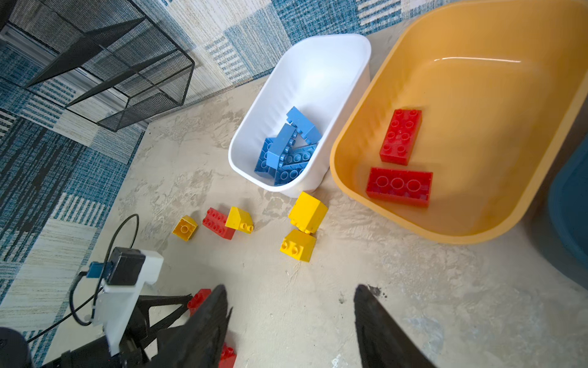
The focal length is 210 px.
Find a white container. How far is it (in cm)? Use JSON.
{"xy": [319, 78], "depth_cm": 38.5}
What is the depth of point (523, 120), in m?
0.21
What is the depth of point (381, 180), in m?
0.24
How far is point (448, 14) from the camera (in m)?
0.24
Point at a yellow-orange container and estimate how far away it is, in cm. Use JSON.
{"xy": [487, 64], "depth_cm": 25.1}
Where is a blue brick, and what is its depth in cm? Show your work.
Location: (284, 141)
Endpoints: (270, 167), (292, 126)
Size in pixels = √((292 − 270)² + (167 − 126)²) = 47 px
Physical size ≈ 7.0 cm
Depth = focal length × physical size ÷ size in pixels = 210 × 7.0 ÷ 47 = 31.3 cm
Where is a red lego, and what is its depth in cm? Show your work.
Location: (395, 151)
Endpoints: (392, 162), (409, 109)
Size in pixels = √((409 − 392)² + (162 − 109)²) = 56 px
Physical size ≈ 6.5 cm
Depth = focal length × physical size ÷ size in pixels = 210 × 6.5 ÷ 56 = 24.4 cm
